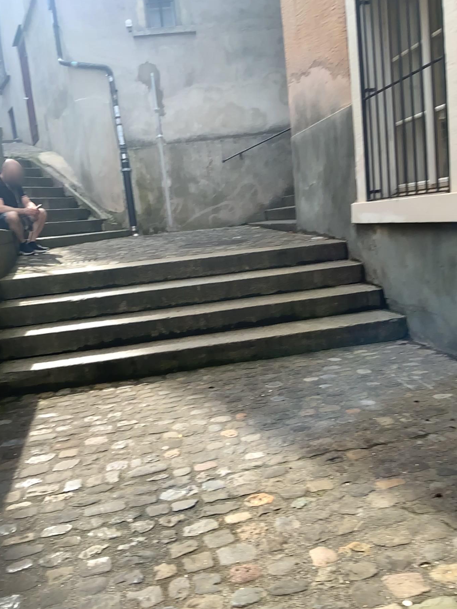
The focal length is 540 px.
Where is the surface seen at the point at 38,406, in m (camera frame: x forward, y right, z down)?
(2.93, -1.03, 0.55)

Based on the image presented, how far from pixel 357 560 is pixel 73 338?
254 cm

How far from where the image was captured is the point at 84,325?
3.65 meters

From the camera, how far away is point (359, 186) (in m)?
4.01

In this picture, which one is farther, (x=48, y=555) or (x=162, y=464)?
(x=162, y=464)

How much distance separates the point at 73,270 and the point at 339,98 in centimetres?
246

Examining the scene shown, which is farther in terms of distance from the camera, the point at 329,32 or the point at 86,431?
the point at 329,32

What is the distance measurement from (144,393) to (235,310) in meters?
1.08

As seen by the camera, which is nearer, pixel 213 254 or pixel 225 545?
pixel 225 545

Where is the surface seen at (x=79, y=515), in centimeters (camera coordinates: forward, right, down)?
(181, -50, 70)

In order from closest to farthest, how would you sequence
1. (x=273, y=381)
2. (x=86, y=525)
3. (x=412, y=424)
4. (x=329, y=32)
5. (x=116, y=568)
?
(x=116, y=568)
(x=86, y=525)
(x=412, y=424)
(x=273, y=381)
(x=329, y=32)

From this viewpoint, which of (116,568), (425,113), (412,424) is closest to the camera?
(116,568)

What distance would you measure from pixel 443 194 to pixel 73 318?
2.47 metres

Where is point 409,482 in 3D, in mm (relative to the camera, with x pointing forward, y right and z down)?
(1798, 602, 589)

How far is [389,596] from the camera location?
51.2 inches

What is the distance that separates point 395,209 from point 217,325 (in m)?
1.36

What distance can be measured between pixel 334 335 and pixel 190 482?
194 centimetres

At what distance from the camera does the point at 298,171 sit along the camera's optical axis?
4826 millimetres

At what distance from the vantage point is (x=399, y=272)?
349 centimetres

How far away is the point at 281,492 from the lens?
1825mm

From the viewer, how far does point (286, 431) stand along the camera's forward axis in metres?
2.32

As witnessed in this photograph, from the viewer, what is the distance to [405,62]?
139 inches

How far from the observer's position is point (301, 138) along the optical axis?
15.2ft
